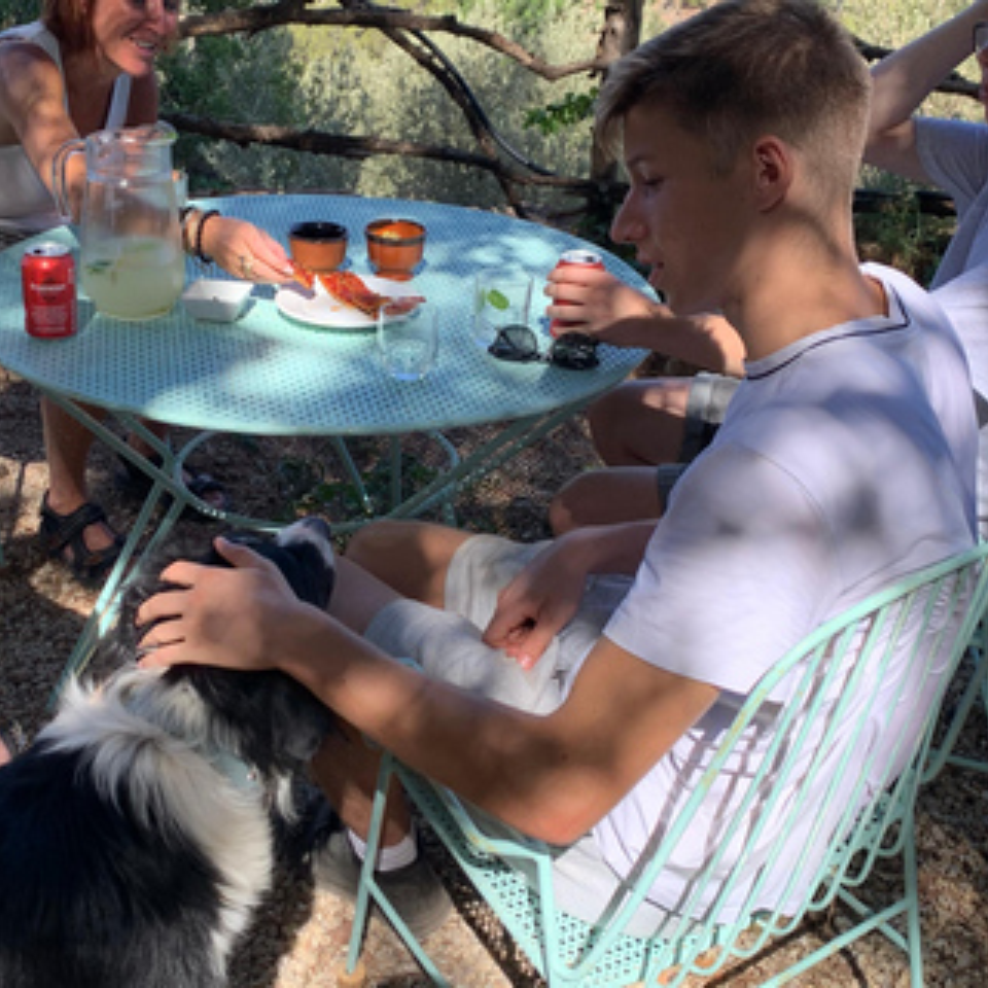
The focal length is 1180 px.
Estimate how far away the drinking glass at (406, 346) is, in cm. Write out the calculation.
Endpoints: (417, 304), (417, 380)
True size ≈ 14.4 cm
Size in pixels = 380 − 304 = 76 px
Distance = focal length × true size ÷ size in pixels = 1180 × 14.4 ÷ 76 = 223.6 cm
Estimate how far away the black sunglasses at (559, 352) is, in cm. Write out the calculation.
Endpoints: (489, 345), (598, 361)
True size ≈ 21.3 cm
Size in pixels = √((598 − 489)² + (361 − 345)²) = 110 px
Distance = focal length × true size ÷ size in pixels = 1180 × 21.3 ÷ 110 = 228.5 cm
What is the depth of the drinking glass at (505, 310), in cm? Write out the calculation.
Endpoints: (486, 269), (486, 347)
True size ≈ 16.0 cm
Size in pixels = 347 − 269 = 78 px
Distance = focal length × true size ÷ size in pixels = 1180 × 16.0 ÷ 78 = 242.1 cm
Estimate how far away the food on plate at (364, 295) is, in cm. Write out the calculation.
Endpoints: (309, 276), (413, 312)
True size ≈ 22.2 cm
Size in pixels = √((413 − 309)² + (312 − 276)²) = 110 px
Distance = focal length × true size ÷ size in pixels = 1180 × 22.2 ÷ 110 = 238.1 cm
